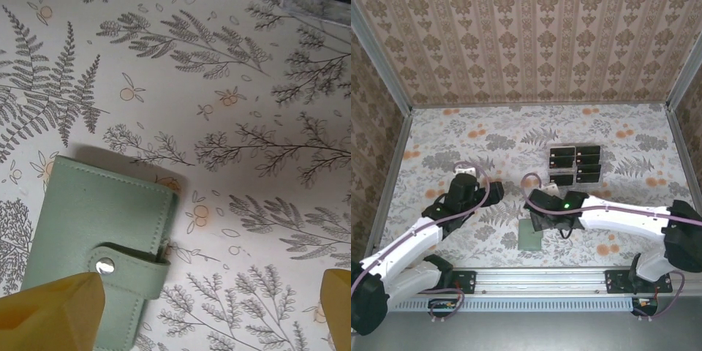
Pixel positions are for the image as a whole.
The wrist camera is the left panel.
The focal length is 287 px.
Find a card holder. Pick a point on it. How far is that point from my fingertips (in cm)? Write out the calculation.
Where the fingertips would meet: pixel (212, 284), depth ≈ 9.3 cm
Card holder: pixel (101, 234), depth ≈ 16.2 cm
Ahead = object depth - fingertip depth = 16.2 - 9.3 = 6.9 cm
Right of the fingertips ≈ -6.2 cm
Down from the fingertips ≈ -0.2 cm
Straight-line distance = sqrt(ahead^2 + right^2 + down^2) = sqrt(6.9^2 + (-6.2)^2 + (-0.2)^2) = 9.3 cm
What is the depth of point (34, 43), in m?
0.18
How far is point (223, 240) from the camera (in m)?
0.18
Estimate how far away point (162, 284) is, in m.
0.17
